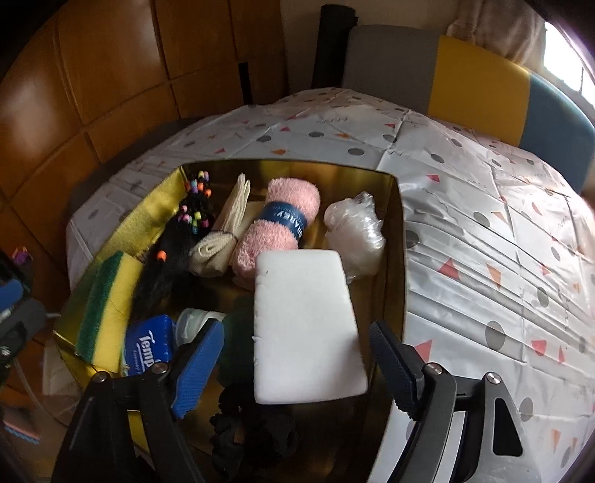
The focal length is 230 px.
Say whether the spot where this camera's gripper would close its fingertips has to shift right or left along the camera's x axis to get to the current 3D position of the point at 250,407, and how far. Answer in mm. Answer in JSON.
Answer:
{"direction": "left", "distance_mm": 26}

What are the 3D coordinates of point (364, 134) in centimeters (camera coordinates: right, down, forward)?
(13.3, -24.2, 38.0)

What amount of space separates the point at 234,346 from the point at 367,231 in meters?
0.121

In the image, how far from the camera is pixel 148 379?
0.061m

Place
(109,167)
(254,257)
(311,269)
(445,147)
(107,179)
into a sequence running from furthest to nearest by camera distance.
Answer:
(109,167) → (107,179) → (445,147) → (254,257) → (311,269)

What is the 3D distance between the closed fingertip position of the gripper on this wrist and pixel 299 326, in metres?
0.012

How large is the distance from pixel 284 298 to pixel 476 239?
0.813 feet

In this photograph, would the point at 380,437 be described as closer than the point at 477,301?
Yes

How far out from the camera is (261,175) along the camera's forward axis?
0.840 ft

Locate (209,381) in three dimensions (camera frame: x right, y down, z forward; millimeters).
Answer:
(-65, 92, 146)

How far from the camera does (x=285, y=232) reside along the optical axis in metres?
0.181

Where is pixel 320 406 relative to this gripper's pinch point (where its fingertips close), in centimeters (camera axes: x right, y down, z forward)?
(1.6, 6.5, 0.4)

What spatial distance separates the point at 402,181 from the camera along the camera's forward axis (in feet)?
0.922

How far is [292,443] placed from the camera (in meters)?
0.087

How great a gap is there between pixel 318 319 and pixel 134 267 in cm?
16.1

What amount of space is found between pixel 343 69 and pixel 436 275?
38.22 inches

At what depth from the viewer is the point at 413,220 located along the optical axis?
238mm

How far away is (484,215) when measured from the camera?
0.794ft

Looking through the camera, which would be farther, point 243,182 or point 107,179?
point 107,179

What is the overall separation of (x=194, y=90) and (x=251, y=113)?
0.489 metres

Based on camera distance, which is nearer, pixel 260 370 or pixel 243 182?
pixel 260 370

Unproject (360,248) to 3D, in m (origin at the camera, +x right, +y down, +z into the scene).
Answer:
(0.047, -0.008, 0.162)

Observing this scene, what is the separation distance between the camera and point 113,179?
1.336 ft

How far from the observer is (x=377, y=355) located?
0.321 feet

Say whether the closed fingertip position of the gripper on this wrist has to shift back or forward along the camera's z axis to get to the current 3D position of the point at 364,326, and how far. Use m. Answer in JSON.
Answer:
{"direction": "forward", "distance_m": 0.036}

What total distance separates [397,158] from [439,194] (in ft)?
0.329

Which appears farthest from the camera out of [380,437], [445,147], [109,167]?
[109,167]
